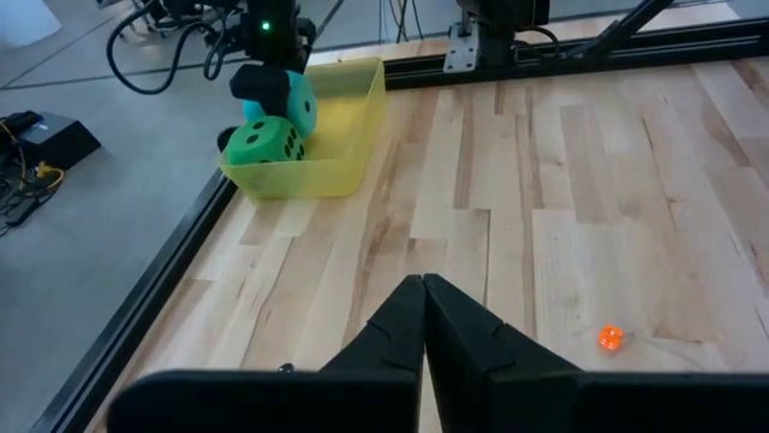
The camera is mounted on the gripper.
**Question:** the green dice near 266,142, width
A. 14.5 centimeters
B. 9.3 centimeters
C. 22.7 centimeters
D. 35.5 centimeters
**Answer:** B.

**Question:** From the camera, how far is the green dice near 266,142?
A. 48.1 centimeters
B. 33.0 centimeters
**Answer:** A.

